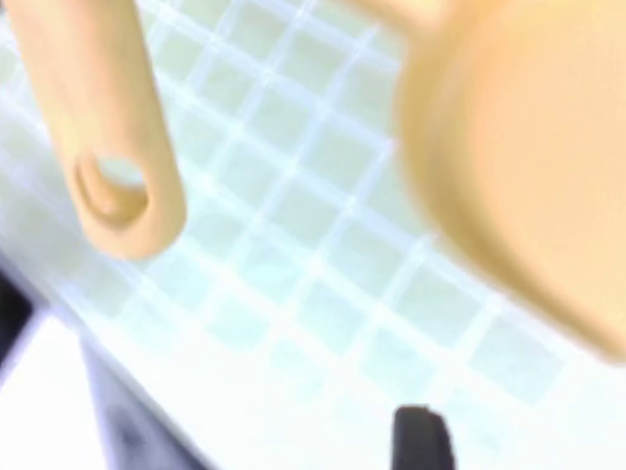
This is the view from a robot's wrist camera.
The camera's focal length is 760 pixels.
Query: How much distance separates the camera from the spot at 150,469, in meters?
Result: 0.479
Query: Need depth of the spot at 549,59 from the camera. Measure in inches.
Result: 15.3
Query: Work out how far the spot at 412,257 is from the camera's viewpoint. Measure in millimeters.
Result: 411
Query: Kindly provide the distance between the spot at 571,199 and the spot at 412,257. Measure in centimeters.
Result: 8.5
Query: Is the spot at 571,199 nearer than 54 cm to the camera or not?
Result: yes
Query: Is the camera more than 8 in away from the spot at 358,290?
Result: yes
